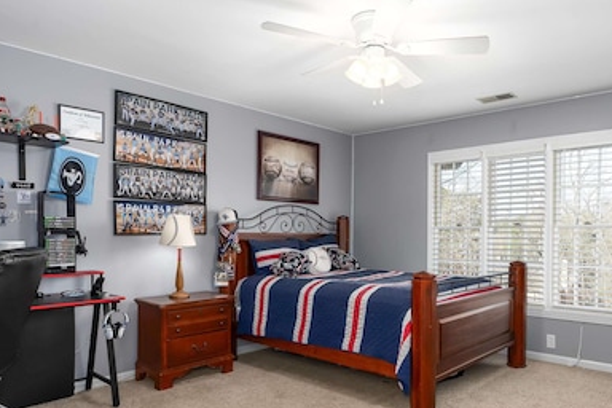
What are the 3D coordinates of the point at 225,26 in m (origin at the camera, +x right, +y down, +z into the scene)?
(-0.48, -1.10, 3.24)

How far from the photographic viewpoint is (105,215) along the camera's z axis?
4.18 meters

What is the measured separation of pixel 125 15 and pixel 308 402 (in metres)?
2.81

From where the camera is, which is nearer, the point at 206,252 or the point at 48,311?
the point at 48,311

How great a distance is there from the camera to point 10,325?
8.89ft

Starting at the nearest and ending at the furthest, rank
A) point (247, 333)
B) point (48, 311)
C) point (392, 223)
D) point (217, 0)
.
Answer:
1. point (217, 0)
2. point (48, 311)
3. point (247, 333)
4. point (392, 223)

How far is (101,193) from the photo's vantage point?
13.7 ft

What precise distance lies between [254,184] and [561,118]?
3.13m

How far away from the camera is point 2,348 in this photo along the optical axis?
2.69 metres

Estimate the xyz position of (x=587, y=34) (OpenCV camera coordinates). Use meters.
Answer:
(1.81, -1.09, 2.91)

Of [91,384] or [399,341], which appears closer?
[399,341]

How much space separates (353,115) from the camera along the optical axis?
207 inches

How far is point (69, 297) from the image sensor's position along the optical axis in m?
3.66

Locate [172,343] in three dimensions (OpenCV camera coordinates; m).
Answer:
(-1.03, 1.13, 3.91)

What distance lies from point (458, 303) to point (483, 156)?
209 centimetres

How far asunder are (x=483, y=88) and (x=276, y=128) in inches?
90.3

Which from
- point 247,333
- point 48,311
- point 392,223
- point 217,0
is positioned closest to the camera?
point 217,0

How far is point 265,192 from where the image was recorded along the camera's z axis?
17.2ft

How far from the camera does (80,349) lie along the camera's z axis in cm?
397

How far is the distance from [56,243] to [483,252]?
3.80m

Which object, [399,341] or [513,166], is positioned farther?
[513,166]

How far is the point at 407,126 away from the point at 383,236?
1337 mm

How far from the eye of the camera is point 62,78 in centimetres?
405
